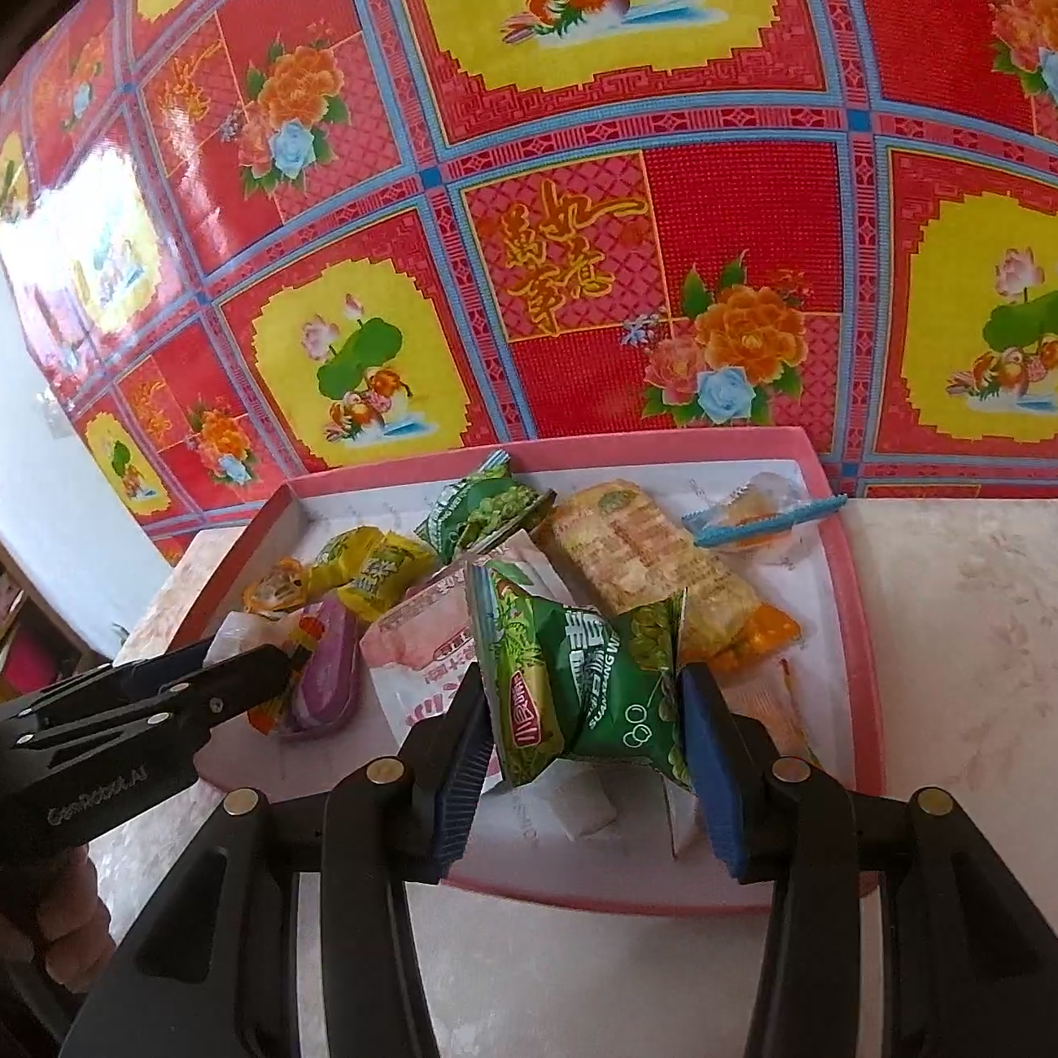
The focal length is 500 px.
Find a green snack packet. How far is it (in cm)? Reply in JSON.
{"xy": [574, 681], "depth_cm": 10.8}
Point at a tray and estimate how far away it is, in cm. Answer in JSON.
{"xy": [520, 854], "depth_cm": 12.4}
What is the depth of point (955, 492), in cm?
19.4
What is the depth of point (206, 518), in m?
0.307
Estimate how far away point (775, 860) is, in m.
0.062
